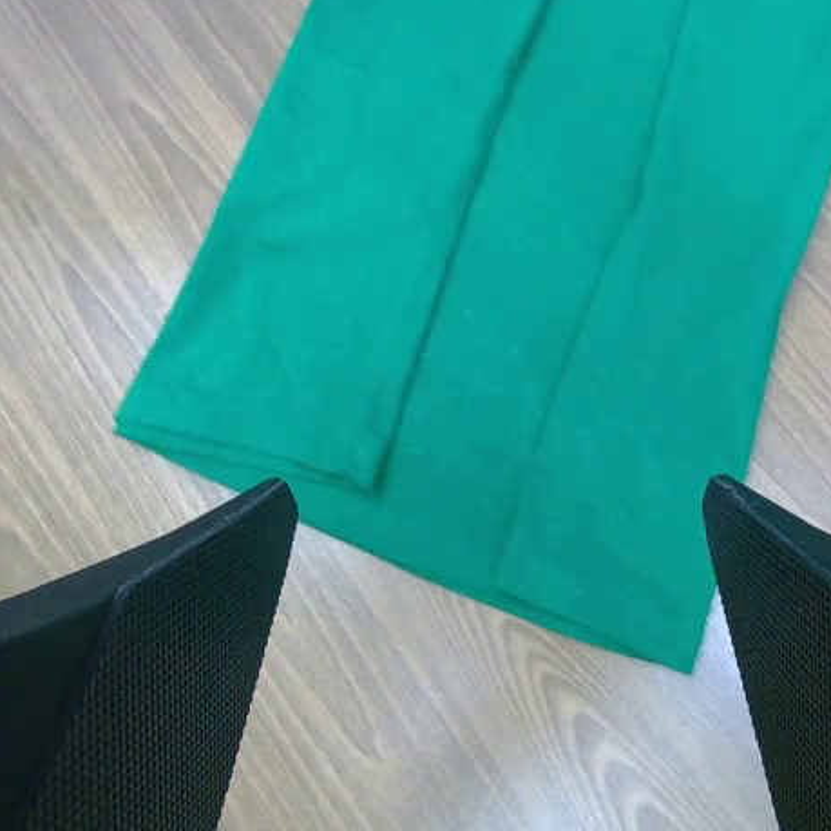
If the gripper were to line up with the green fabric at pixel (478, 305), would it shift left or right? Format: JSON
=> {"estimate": "left"}
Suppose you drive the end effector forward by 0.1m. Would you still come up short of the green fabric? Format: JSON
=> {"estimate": true}
